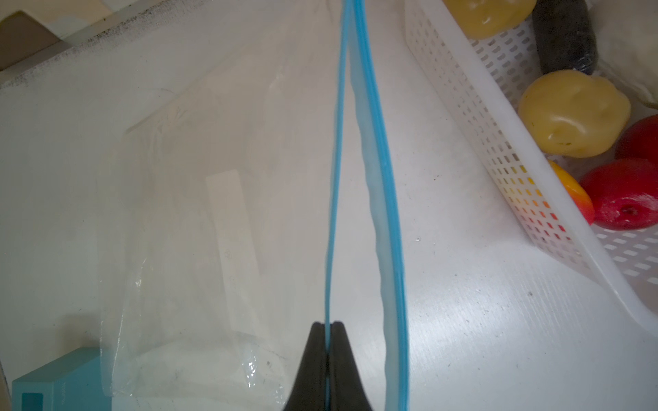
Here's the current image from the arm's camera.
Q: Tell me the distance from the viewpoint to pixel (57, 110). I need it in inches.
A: 11.5
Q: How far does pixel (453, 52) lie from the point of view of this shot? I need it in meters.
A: 0.163
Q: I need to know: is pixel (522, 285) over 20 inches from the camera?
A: nope
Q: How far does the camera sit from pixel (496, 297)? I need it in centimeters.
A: 25.2
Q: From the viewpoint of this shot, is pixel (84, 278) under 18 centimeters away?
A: nope
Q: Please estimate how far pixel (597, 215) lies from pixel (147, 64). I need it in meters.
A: 0.515
